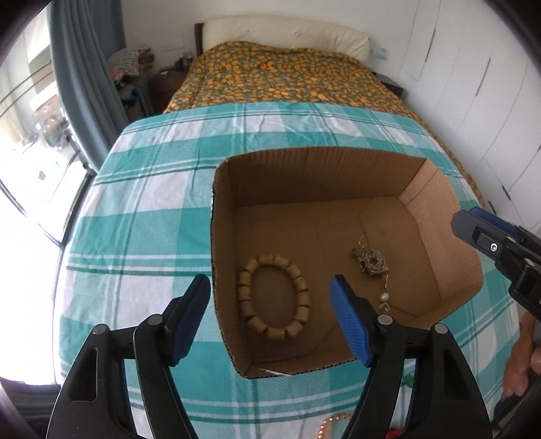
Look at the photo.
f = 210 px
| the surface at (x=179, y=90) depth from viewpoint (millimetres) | 1148 |
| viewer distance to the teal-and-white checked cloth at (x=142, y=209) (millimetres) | 272 |
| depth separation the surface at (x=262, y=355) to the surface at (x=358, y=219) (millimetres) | 91 |
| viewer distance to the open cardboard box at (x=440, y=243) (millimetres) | 222 |
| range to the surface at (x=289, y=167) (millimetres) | 223 |
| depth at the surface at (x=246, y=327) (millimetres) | 192 |
